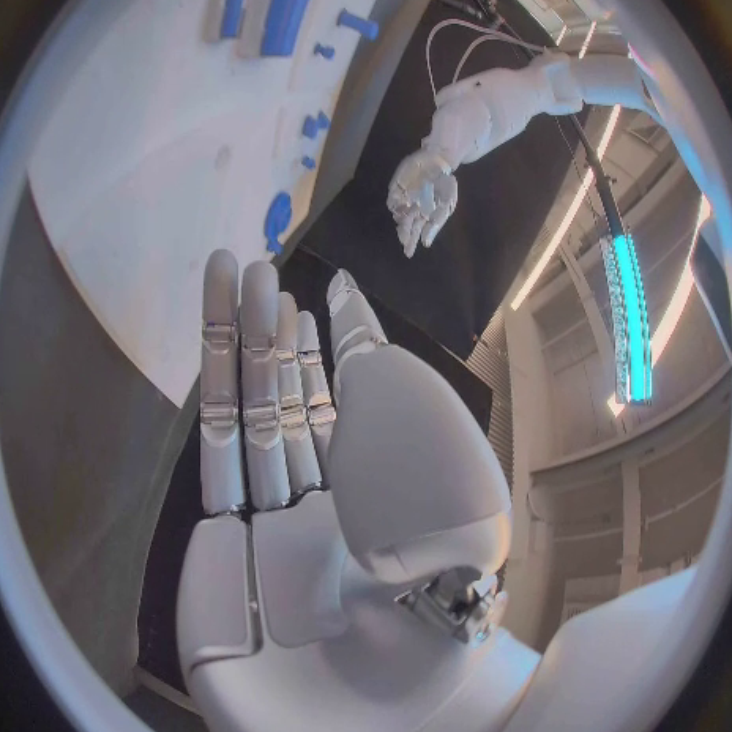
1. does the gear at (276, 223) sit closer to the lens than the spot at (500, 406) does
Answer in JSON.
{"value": true}
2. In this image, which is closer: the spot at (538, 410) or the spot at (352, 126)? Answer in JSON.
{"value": "spot at (352, 126)"}
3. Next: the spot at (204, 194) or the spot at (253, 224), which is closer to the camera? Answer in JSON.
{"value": "spot at (204, 194)"}
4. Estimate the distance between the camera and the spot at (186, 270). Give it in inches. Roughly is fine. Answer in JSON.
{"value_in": 6}
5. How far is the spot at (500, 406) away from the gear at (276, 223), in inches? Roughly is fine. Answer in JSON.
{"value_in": 72}
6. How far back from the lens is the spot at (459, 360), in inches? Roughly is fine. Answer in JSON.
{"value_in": 53}
